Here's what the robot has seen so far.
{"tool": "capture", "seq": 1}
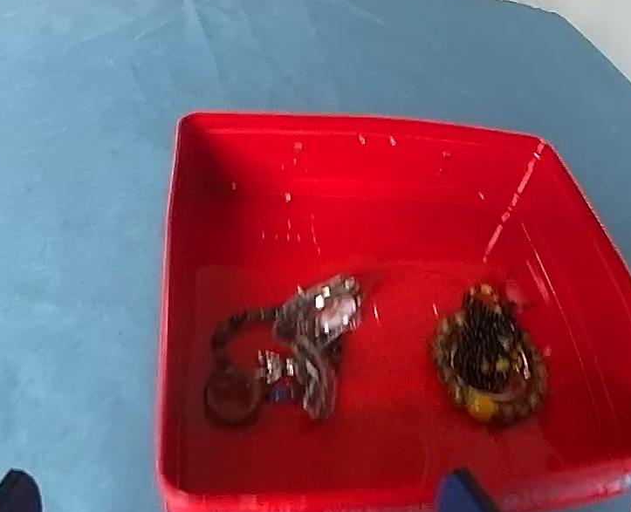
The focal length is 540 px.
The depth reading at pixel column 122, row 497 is 0.213 m.
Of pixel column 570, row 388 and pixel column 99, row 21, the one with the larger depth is pixel column 99, row 21.
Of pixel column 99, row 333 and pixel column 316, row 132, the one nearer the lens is pixel column 99, row 333.
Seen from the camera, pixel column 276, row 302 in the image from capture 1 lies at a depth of 0.302 m.
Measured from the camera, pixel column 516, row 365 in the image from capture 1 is 0.286 m away.
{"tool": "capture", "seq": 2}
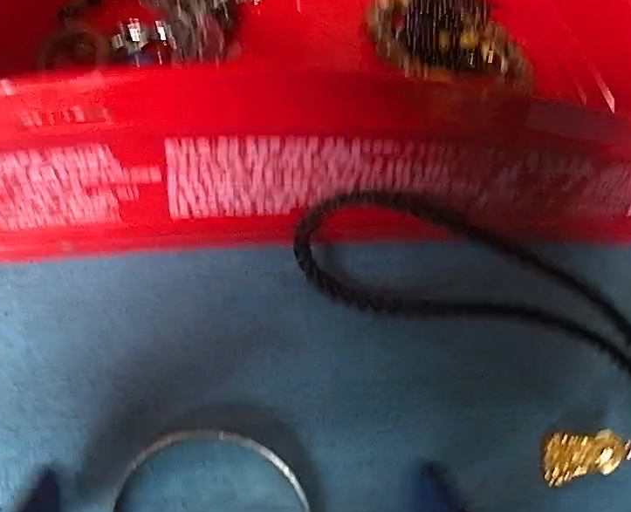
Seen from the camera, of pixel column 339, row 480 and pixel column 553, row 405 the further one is pixel column 553, row 405.
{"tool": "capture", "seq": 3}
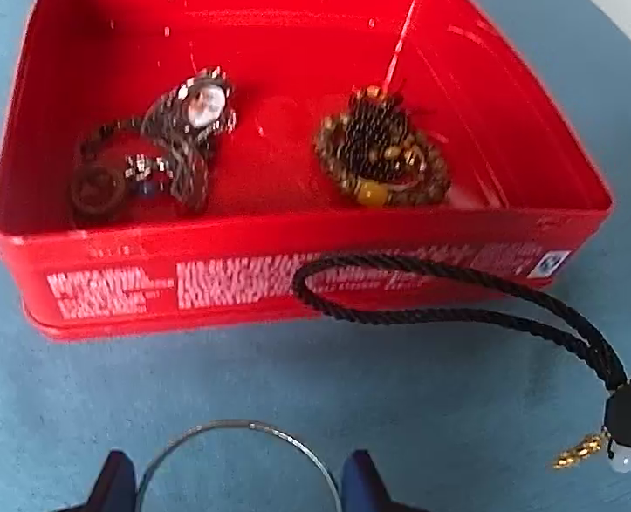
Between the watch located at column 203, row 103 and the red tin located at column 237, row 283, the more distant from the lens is the watch.
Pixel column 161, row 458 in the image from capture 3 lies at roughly 0.173 m from the camera.
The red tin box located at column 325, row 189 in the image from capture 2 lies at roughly 0.129 m from the camera.
